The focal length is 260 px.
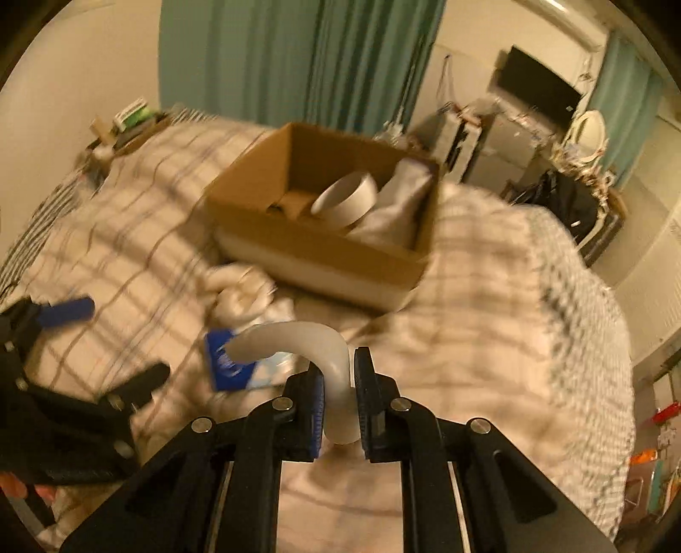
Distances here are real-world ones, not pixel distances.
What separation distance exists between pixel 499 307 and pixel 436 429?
247 mm

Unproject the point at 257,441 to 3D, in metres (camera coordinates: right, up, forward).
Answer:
(-0.022, -0.042, 0.058)

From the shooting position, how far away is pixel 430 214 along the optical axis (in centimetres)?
25.4

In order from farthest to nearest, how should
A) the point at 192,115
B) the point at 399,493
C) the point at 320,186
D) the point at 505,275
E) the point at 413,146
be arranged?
the point at 413,146 → the point at 192,115 → the point at 320,186 → the point at 505,275 → the point at 399,493

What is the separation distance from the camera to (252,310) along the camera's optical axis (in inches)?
8.40

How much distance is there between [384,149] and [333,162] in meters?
0.077

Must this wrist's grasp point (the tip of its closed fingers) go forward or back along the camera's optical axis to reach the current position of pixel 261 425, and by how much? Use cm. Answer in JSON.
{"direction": "back", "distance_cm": 6.4}

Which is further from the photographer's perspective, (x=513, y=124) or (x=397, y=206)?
(x=513, y=124)

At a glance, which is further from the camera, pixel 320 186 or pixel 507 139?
pixel 507 139

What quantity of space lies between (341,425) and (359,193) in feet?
0.851

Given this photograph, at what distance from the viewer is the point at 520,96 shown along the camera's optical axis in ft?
4.232

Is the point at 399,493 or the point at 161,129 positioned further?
the point at 161,129

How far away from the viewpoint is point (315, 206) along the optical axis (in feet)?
1.143

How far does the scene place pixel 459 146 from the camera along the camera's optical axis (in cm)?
150.0

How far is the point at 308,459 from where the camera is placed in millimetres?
64

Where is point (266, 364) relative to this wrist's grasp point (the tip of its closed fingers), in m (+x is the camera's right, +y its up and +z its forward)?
(-0.063, -0.030, 0.079)

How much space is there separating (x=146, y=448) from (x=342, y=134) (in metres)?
0.408

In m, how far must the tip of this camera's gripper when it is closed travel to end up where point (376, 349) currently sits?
0.082

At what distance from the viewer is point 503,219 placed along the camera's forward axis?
0.324m

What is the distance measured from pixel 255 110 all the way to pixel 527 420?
1.793m

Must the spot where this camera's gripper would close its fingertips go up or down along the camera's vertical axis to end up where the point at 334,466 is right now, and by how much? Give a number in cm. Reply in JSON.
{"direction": "down", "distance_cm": 8.0}

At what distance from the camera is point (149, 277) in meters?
0.221

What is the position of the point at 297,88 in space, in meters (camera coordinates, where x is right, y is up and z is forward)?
(-0.343, 1.578, 1.653)

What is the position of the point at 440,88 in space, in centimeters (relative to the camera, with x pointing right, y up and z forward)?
(80.2, 156.9, 154.4)

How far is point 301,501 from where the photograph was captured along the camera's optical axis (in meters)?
0.126

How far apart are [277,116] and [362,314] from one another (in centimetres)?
189.9

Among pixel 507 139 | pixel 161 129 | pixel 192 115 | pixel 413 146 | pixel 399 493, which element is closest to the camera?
pixel 399 493
